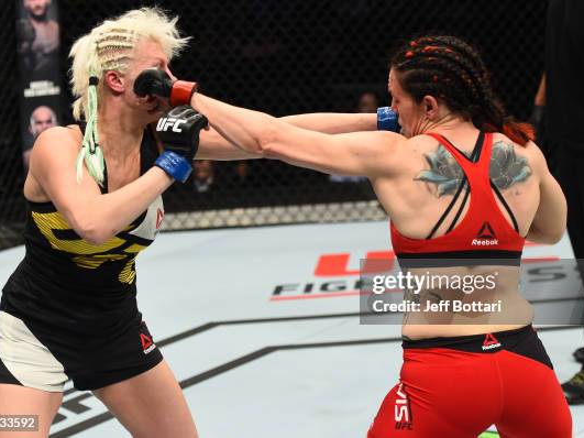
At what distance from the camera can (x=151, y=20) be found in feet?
15.9

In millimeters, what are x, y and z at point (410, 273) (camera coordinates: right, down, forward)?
(259, 119, 4167)

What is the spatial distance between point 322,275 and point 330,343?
7.04 ft

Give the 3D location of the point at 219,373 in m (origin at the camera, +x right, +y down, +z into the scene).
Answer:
(-0.29, 0.63, 7.76)

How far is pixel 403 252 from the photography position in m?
4.13

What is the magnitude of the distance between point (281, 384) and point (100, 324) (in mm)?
2699

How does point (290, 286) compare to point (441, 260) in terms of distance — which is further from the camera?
point (290, 286)

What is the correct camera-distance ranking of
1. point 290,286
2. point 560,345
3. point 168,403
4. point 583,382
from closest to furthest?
point 168,403 → point 583,382 → point 560,345 → point 290,286

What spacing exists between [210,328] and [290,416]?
2016mm

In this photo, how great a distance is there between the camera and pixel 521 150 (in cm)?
420

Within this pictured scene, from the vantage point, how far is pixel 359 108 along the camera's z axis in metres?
13.8

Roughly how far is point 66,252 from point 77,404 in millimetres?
2553

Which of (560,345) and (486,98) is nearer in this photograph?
(486,98)

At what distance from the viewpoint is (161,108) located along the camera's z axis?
15.8ft

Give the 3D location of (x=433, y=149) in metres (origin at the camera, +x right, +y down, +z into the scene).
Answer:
(0.30, -0.15, 4.08)

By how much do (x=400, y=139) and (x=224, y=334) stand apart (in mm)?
4664

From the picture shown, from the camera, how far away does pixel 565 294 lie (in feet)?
31.0

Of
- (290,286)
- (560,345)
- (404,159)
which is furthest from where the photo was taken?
(290,286)

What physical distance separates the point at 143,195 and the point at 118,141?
64 cm

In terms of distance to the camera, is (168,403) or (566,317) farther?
(566,317)

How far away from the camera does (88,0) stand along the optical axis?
13.2 m

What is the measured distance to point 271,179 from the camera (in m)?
14.0

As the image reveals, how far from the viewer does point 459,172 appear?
403 cm
